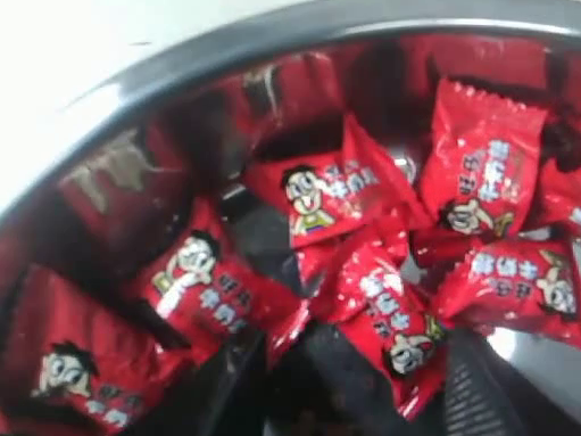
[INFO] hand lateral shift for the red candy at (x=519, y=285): 3.3 centimetres right
